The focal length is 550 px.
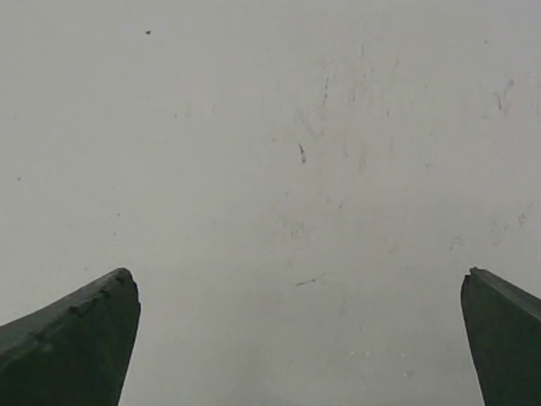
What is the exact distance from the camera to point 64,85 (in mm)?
327

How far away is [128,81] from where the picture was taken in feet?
1.048

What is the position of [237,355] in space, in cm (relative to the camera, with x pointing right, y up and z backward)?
(-1.3, -6.2, -22.2)

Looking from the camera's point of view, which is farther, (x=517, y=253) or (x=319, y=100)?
(x=319, y=100)

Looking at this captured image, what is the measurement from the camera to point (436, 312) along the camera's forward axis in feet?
0.709

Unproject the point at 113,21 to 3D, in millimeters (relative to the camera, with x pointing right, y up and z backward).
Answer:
(-97, 113, -351)

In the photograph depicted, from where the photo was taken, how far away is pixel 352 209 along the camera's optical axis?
248 millimetres

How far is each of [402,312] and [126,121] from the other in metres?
0.179

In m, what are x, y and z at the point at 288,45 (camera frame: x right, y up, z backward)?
(0.010, 0.088, -0.311)

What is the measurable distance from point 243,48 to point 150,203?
10.8cm

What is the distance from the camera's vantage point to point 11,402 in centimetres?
8.7

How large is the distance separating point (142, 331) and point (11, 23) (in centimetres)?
24.5

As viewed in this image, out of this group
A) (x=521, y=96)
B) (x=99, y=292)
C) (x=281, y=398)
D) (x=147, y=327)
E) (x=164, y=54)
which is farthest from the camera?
(x=164, y=54)

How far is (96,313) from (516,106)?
0.223m

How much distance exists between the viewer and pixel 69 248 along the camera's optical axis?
0.872 ft

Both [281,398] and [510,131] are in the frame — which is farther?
[510,131]

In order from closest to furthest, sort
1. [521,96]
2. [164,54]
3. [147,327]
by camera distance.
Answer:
1. [147,327]
2. [521,96]
3. [164,54]

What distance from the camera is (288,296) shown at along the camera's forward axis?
9.13 inches

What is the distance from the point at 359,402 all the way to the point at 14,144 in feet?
0.753

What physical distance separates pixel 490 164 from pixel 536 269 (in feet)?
0.180

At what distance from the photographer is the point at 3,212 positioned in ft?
0.935

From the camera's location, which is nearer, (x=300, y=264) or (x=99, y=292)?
(x=99, y=292)

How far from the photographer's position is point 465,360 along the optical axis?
204 millimetres
